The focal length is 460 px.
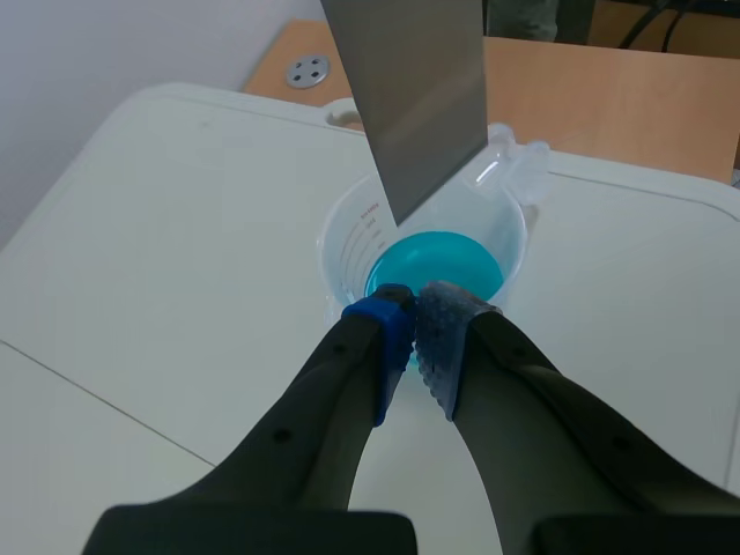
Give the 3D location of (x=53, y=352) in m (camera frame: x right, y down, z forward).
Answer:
(-0.239, 0.049, 0.336)

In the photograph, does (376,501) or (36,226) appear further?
(36,226)

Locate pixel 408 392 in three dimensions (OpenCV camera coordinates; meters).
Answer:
(0.020, 0.061, 0.263)

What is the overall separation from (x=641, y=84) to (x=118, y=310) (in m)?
0.68

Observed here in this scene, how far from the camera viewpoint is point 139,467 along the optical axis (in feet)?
0.92

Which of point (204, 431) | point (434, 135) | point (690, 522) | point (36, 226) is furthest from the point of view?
point (36, 226)

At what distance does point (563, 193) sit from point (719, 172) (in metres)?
0.36

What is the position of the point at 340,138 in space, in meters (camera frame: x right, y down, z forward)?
(-0.027, -0.120, 0.367)

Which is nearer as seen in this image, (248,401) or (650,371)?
(650,371)

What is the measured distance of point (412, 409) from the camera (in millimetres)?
259

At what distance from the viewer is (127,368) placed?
0.32 m

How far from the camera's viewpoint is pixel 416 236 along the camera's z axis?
276 millimetres

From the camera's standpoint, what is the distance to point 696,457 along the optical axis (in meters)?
0.22

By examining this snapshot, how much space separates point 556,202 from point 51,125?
54.6cm

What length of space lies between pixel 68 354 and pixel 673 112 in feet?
2.33

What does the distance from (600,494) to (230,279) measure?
0.989 ft

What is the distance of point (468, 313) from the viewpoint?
104 millimetres

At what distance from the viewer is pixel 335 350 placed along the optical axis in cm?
9.3

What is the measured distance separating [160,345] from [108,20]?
0.45 m

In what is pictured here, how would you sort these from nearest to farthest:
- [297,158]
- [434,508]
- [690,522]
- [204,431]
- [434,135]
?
[690,522], [434,135], [434,508], [204,431], [297,158]

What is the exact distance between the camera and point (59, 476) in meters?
0.29

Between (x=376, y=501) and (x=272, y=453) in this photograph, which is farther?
(x=376, y=501)

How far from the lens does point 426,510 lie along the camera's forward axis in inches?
9.23
